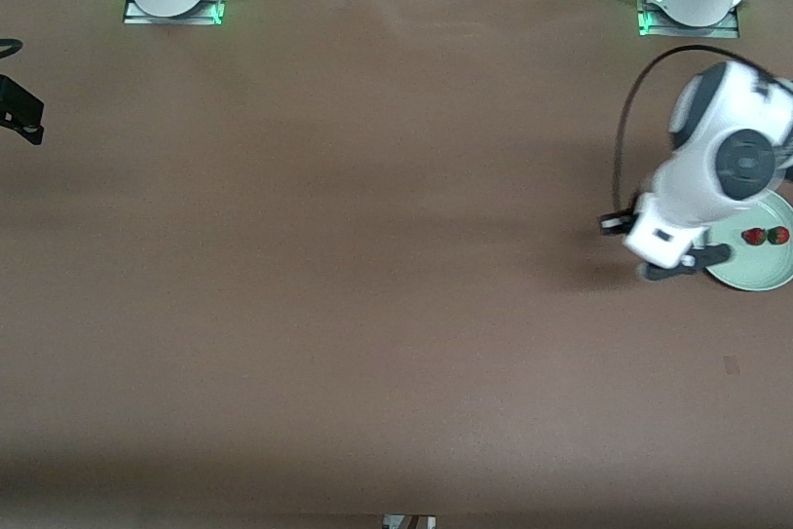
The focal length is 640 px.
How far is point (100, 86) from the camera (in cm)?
121.1
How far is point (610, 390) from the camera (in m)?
1.026
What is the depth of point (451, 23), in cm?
124.4
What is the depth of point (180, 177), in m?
1.148
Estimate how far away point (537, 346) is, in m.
1.050
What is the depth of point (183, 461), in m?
0.990
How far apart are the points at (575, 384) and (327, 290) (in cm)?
43.8
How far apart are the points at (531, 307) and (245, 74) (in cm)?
69.6
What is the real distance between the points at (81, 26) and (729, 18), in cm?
127.6
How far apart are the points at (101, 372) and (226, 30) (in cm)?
67.6
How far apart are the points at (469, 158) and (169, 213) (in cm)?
54.3
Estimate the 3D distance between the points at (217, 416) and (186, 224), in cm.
34.0
